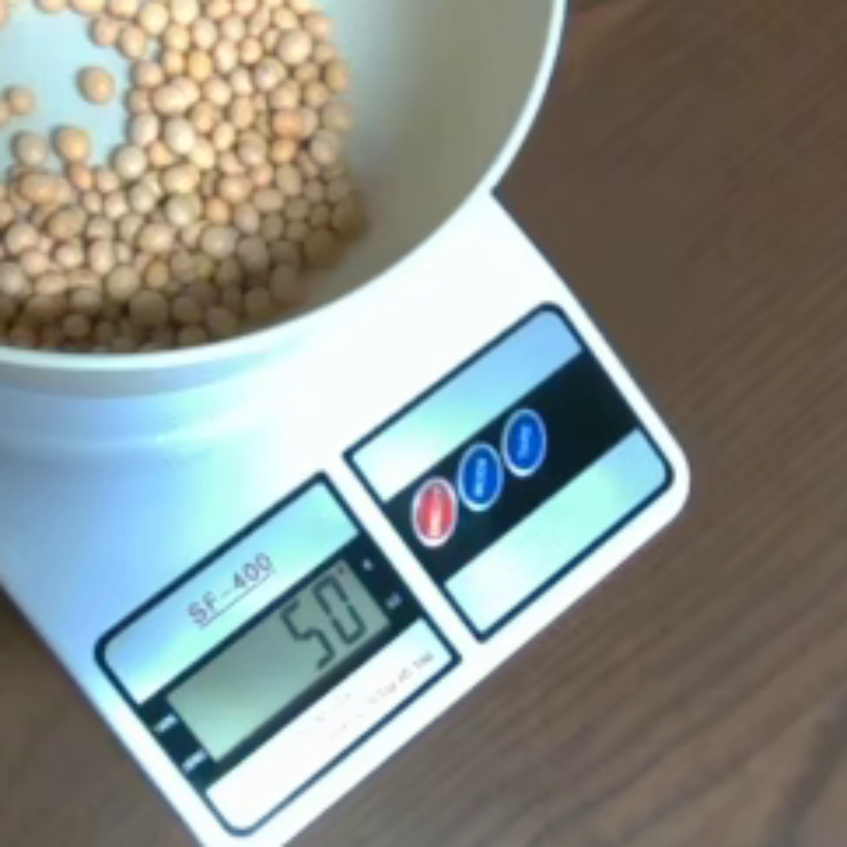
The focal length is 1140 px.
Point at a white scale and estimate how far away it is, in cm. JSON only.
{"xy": [288, 540], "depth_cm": 26.1}
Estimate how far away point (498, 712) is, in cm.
28.1
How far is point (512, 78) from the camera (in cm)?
20.1
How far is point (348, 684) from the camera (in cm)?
26.2
